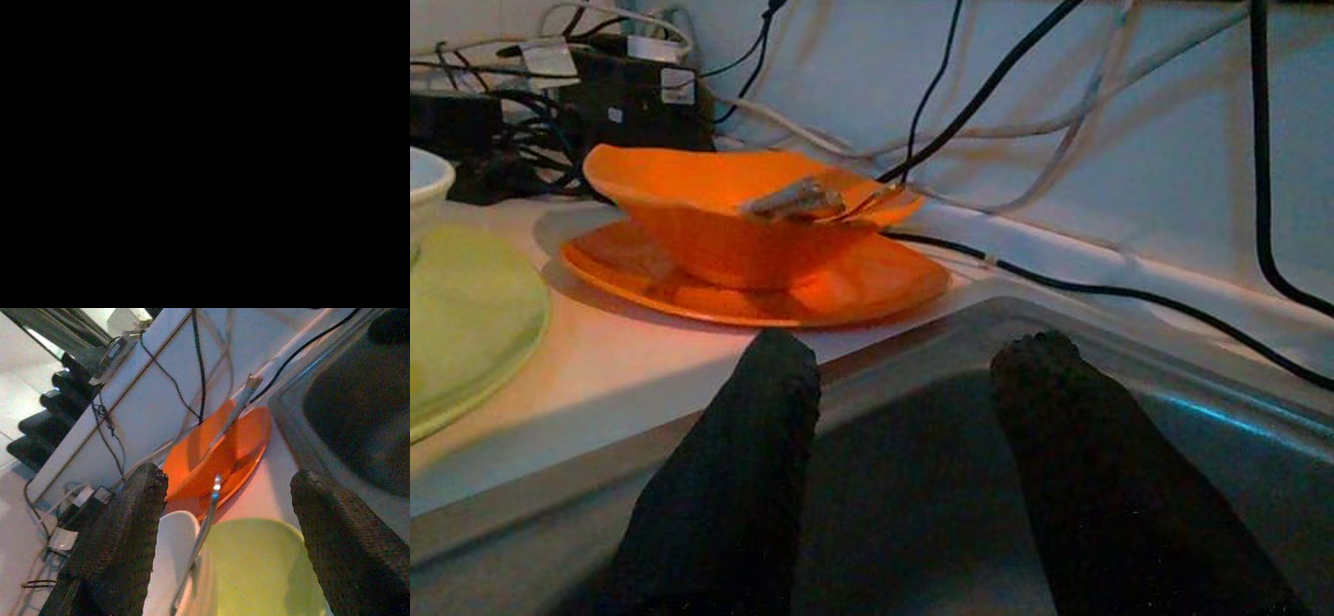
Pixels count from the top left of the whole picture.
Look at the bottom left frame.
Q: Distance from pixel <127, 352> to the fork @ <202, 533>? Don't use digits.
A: Forty centimetres.
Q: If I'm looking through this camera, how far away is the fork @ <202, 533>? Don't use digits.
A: Twenty centimetres.
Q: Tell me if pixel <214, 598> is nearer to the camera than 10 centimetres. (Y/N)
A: N.
